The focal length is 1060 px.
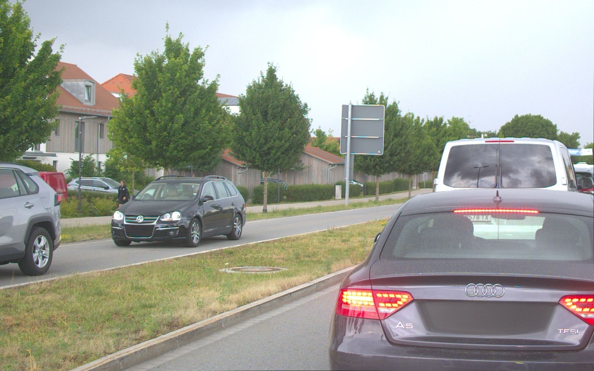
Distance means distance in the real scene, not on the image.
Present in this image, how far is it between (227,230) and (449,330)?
58.3ft

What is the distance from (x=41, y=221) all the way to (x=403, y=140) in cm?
5764

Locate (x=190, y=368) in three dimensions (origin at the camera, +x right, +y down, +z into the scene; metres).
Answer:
(-0.82, 1.46, 8.33)

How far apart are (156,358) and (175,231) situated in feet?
41.2

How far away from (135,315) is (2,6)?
738 inches

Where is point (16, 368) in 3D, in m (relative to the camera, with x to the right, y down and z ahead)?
(-2.07, 1.39, 7.90)

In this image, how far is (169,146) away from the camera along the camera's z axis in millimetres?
38551

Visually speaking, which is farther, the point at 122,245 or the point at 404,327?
the point at 122,245

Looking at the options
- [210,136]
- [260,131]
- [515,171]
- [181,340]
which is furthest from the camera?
[260,131]

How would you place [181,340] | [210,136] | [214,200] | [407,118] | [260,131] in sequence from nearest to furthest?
[181,340], [214,200], [210,136], [260,131], [407,118]

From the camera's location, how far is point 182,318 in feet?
33.0

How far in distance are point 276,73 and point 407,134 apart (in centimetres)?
2353

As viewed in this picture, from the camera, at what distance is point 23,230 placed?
1475cm

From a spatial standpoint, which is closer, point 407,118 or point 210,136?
point 210,136

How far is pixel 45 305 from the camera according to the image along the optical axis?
11.3 meters

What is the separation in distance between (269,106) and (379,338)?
45.0 meters

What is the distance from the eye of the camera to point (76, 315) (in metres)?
10.6

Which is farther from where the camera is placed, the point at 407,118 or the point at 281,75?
the point at 407,118

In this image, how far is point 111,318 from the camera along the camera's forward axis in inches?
404

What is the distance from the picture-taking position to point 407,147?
7154cm

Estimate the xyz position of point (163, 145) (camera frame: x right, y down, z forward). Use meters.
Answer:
(-4.70, -1.29, 37.99)

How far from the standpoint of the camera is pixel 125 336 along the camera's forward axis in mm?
9086

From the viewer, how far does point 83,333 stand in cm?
936
